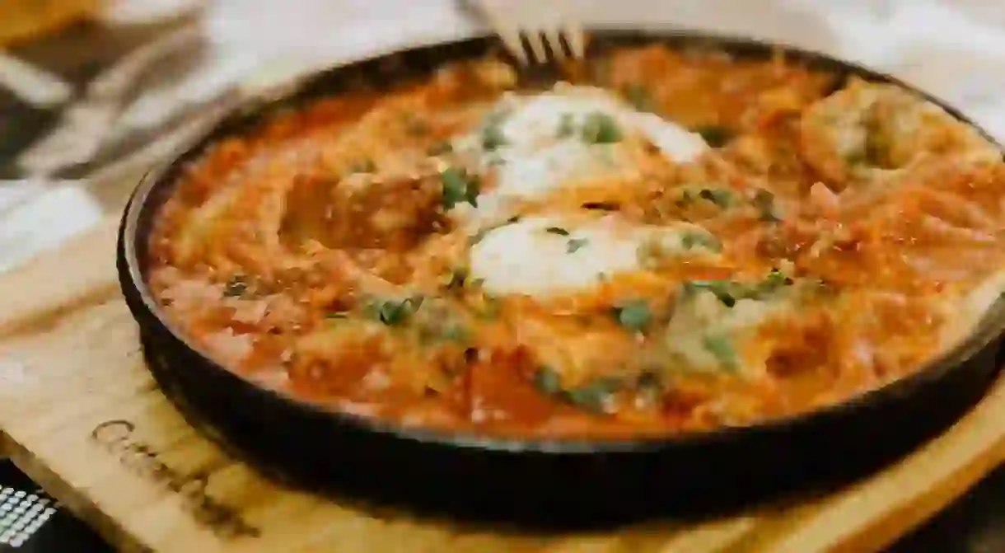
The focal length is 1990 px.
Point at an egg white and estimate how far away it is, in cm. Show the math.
Location: (564, 154)
Edges: (455, 210), (697, 133)
Apparent span = sqrt((697 - 455)^2 + (210 - 133)^2) = 254 px
Physical span: about 6.3 cm
Distance = focal length * physical span / apparent span = 1990 * 6.3 / 254 = 49.4 cm
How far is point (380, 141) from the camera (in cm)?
52.3
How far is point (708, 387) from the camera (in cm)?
41.2
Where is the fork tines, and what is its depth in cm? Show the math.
Location: (544, 44)
Edges: (502, 42), (584, 44)
Apparent span = sqrt((584 - 502)^2 + (44 - 42)^2) = 82 px
Physical span: about 2.3 cm
Distance = focal length * physical span / apparent span = 1990 * 2.3 / 82 = 55.8 cm
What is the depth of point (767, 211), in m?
0.478
